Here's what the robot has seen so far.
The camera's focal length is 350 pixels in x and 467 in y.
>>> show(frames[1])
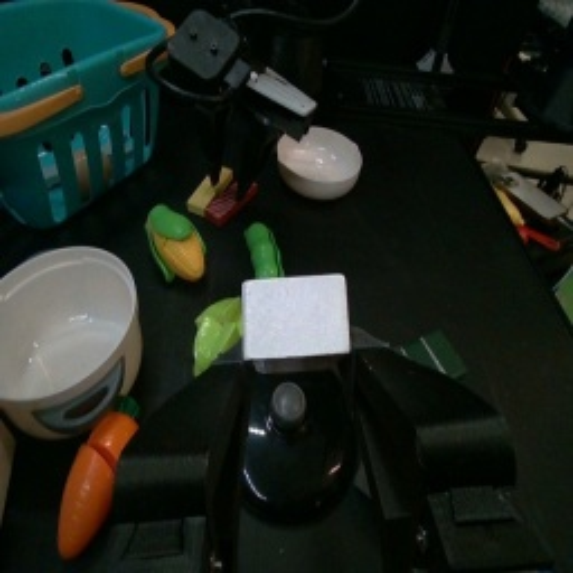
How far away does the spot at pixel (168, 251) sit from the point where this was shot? 33.9cm.
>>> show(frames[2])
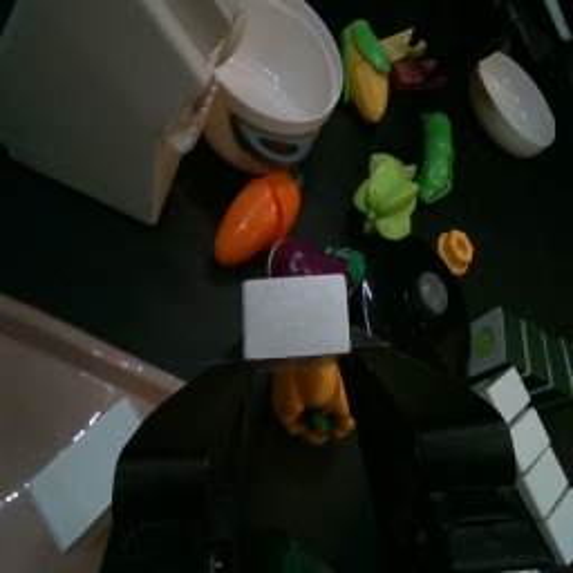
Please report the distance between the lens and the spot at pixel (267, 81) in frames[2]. 28.8cm.
